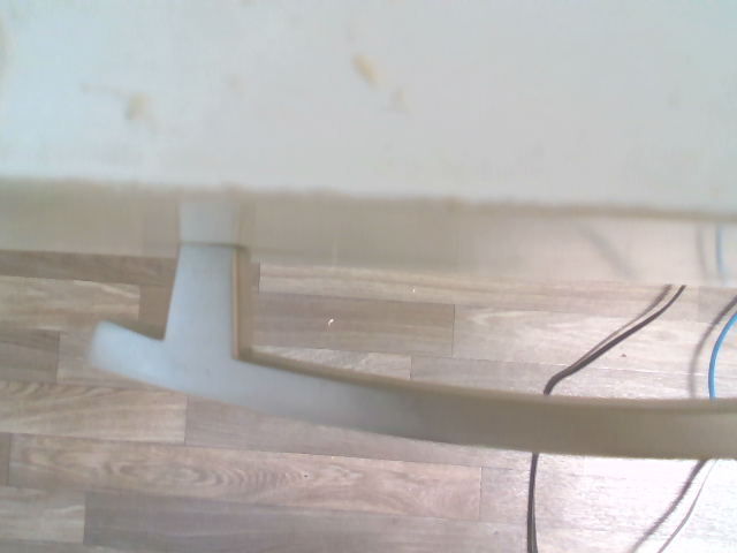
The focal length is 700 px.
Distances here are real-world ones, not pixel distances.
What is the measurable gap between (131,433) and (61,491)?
0.374 ft

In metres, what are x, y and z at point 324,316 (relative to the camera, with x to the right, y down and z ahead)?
(-0.057, 0.057, 0.870)

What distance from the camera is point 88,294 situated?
0.881m

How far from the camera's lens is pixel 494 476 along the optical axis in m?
0.858

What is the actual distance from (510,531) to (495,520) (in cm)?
2.2

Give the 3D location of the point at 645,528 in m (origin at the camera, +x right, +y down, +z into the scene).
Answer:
(0.332, 0.311, 0.851)

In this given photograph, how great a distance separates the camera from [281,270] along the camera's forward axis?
0.872 meters

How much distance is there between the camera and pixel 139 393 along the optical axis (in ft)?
2.874

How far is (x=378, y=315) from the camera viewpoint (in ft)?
2.845

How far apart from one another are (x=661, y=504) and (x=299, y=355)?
47.3 centimetres

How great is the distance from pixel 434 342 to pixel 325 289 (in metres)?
0.151

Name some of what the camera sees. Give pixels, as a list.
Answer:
- blurred handle (346, 402)

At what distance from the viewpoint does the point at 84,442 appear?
87.8 cm

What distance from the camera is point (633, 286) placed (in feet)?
2.803

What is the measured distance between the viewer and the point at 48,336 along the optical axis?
88.2 cm
